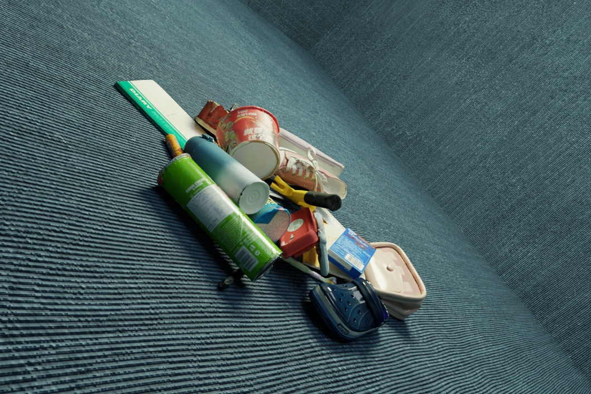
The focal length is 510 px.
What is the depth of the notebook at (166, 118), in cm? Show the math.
Edge pixels: (118, 81), (184, 147)
Physical size across the view ≈ 19.7 cm
Size in pixels = √((184 − 118)² + (147 − 81)²) = 93 px
Distance = focal length × physical size / size in pixels = 510 × 19.7 / 93 = 108.0 cm
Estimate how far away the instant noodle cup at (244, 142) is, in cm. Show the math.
Edge pixels: (260, 107), (260, 178)
Physical size across the view ≈ 15.0 cm
Size in pixels = 178 − 107 = 71 px
Distance = focal length × physical size / size in pixels = 510 × 15.0 / 71 = 107.7 cm
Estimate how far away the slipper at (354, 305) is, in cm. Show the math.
Edge pixels: (323, 282), (358, 338)
Physical size across the view ≈ 12.7 cm
Size in pixels = √((358 − 323)² + (338 − 282)²) = 66 px
Distance = focal length × physical size / size in pixels = 510 × 12.7 / 66 = 98.1 cm
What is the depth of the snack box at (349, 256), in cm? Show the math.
Edge pixels: (331, 245), (364, 271)
Physical size across the view ≈ 9.0 cm
Size in pixels = √((364 − 331)² + (271 − 245)²) = 42 px
Distance = focal length × physical size / size in pixels = 510 × 9.0 / 42 = 109.3 cm
